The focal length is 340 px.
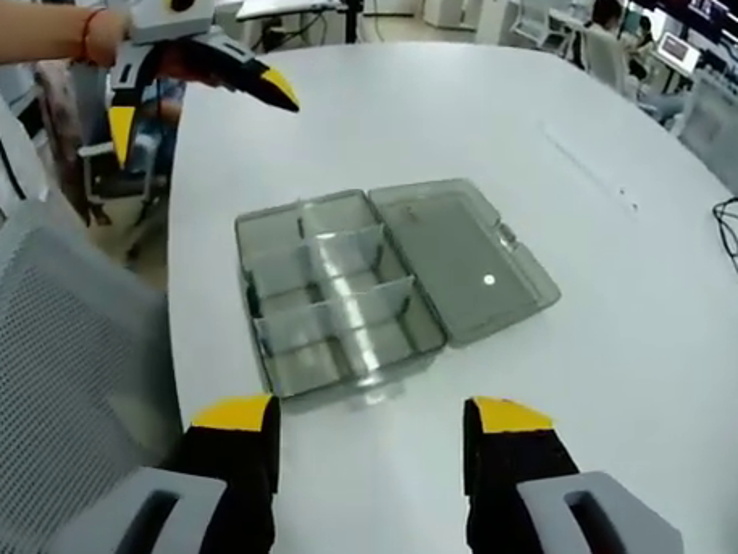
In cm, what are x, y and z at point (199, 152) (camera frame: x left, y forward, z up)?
(23.1, 40.0, 16.4)

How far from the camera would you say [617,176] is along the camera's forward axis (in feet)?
1.420

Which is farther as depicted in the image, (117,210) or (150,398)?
(117,210)

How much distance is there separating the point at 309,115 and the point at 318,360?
1.235 feet

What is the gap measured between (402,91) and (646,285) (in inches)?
19.32

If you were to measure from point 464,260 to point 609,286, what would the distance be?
179 millimetres

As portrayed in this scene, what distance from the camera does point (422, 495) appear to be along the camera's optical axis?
0.191 metres

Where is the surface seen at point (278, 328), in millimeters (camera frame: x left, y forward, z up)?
(60, 221, -35)

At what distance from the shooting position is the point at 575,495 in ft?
0.175

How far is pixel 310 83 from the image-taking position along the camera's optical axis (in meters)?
0.541

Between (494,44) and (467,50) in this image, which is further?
(494,44)

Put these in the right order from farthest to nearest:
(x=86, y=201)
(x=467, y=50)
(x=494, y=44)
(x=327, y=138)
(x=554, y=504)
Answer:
1. (x=494, y=44)
2. (x=86, y=201)
3. (x=467, y=50)
4. (x=327, y=138)
5. (x=554, y=504)

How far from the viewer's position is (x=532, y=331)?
0.267 m

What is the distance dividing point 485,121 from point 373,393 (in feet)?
1.488

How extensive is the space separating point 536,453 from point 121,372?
0.262 metres

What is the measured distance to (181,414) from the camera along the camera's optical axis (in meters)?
0.211

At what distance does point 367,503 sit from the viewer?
18.7 centimetres

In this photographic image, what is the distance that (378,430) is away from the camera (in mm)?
218

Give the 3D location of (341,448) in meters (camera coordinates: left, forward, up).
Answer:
(0.018, 0.209, -0.115)

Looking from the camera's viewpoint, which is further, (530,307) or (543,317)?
(543,317)

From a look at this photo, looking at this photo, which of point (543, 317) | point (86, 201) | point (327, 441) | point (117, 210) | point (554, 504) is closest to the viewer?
point (554, 504)

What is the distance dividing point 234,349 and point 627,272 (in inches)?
16.14

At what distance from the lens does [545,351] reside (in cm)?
25.6
